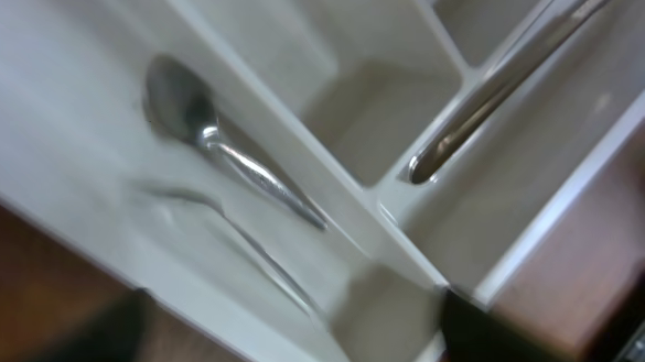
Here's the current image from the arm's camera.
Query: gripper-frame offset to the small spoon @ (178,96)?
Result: 0.056 m to the left; 0.032 m up; 0.104 m forward
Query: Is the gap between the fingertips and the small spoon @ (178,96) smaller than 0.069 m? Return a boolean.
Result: false
